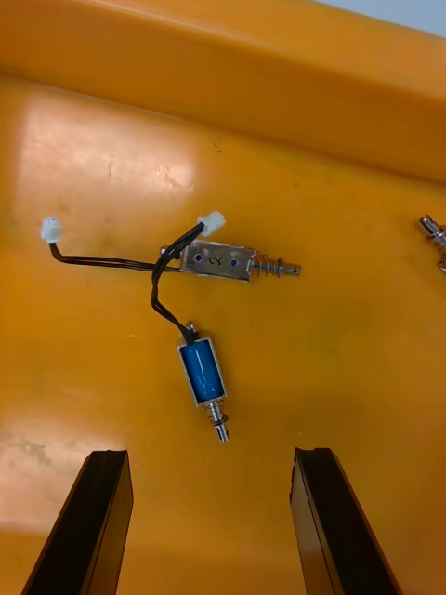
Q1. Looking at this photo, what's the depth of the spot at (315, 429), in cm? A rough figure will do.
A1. Approximately 18 centimeters

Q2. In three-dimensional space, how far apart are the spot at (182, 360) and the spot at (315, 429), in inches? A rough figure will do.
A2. Approximately 3 inches

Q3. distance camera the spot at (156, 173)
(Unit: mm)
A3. Approximately 160 millimeters

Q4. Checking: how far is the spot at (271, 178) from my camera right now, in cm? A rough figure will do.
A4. Approximately 16 centimeters

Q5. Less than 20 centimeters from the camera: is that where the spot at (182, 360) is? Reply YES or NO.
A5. YES

